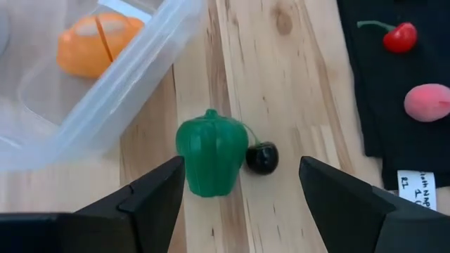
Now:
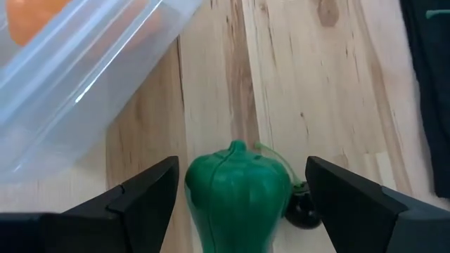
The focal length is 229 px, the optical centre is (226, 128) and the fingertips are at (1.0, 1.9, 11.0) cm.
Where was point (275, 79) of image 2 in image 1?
[243, 72]
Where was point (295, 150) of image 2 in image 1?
[259, 124]
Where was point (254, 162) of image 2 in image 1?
[221, 119]
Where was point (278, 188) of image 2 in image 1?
[236, 136]
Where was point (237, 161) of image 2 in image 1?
[208, 118]
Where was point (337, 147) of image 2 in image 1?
[291, 122]
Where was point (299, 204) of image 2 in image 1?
[258, 156]
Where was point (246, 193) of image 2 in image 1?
[214, 139]
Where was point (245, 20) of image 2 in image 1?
[220, 32]
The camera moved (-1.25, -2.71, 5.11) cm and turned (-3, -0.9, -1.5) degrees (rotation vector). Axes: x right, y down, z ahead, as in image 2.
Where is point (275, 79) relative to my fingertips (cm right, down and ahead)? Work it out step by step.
In image 1: (243, 72)
Lens distortion: small
Corrected for the turn = (243, 72) rotated by (3, 0.9, 1.5) degrees = (249, 60)
Shift in x = 249 - 275 = -26 px
Pixels from centre = 249 - 226 = 23 px
Depth = (focal length * move right - pixels from centre * move ahead) / shift = (229 * (-1.25) - 23 * 5.11) / (-26) = (-286.25 - 117.53) / (-26) = -403.78 / (-26) = 15.5 cm
Right of the camera = (x - centre x) * depth / focal length = (275 - 226) * 15.5 / 229 = 3.3 cm
Down from the camera = (y - centre y) * depth / focal length = (79 - 128) * 15.5 / 229 = -3.3 cm
Offset = (right, down, depth) - fingertips = (3.3, -3.3, 15.5) - (1.0, 1.9, 11.0) = (2.3, -5.2, 4.5) cm
Between the fingers? no
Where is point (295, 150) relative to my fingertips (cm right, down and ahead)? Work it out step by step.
In image 1: (259, 124)
Lens distortion: small
Corrected for the turn = (259, 124) rotated by (3, 0.9, 1.5) degrees = (263, 113)
Shift in y = 113 - 150 = -37 px
Pixels from centre = 113 - 128 = -15 px
Depth = (focal length * move down - pixels from centre * move ahead) / shift = (229 * (-2.71) - (-15) * 5.11) / (-37) = (-620.59 - (-76.65)) / (-37) = -543.94 / (-37) = 14.7 cm
Right of the camera = (x - centre x) * depth / focal length = (295 - 226) * 14.7 / 229 = 4.4 cm
Down from the camera = (y - centre y) * depth / focal length = (150 - 128) * 14.7 / 229 = 1.4 cm
Offset = (right, down, depth) - fingertips = (4.4, 1.4, 14.7) - (1.0, 1.9, 11.0) = (3.4, -0.5, 3.7) cm
Between the fingers? no
